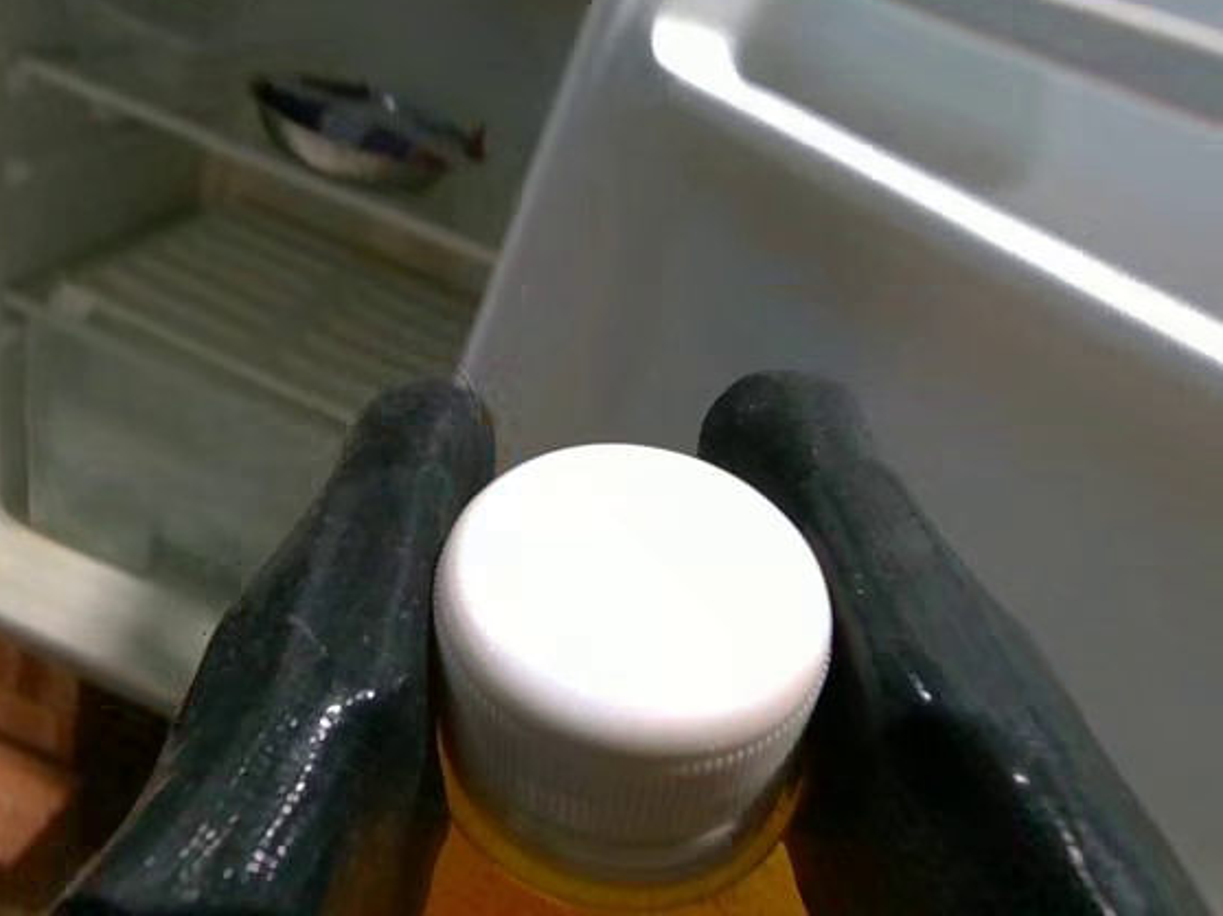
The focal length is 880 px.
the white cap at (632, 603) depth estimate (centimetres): 6.2
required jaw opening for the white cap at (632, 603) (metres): 0.027
